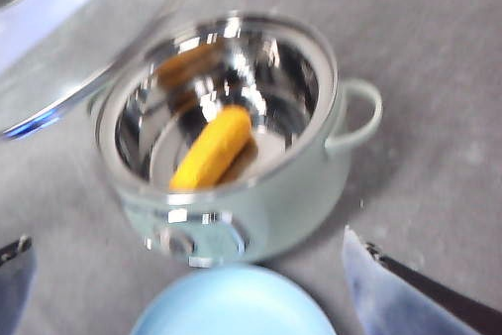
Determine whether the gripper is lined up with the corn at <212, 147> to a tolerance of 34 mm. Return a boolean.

false

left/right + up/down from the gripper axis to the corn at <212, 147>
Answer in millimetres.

right: 20 mm / down: 76 mm

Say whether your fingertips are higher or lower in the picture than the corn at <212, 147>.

lower

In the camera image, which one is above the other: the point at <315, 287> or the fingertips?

the fingertips

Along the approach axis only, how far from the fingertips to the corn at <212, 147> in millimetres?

312 mm

